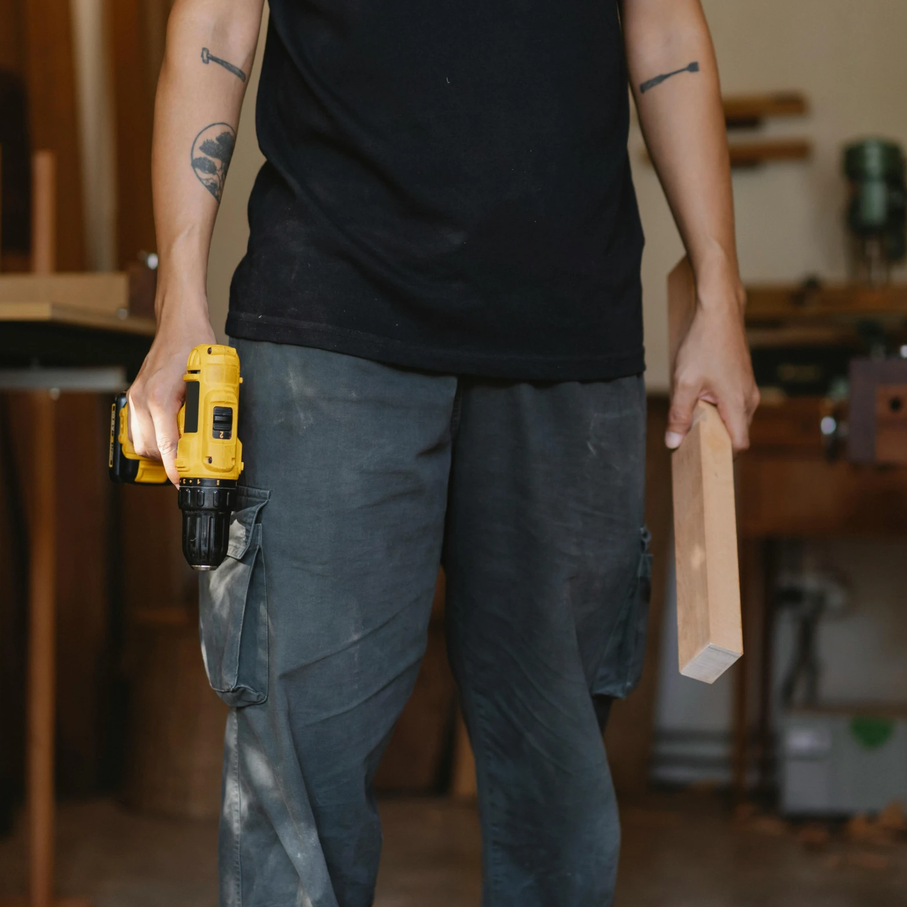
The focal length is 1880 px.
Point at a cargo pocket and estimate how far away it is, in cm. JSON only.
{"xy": [237, 609], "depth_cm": 163.4}
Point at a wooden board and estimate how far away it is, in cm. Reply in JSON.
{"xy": [702, 520], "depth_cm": 162.3}
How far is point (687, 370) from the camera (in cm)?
181.9
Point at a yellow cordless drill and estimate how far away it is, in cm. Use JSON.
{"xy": [194, 452], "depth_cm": 158.2}
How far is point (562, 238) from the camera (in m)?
1.734
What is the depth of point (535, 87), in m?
1.727
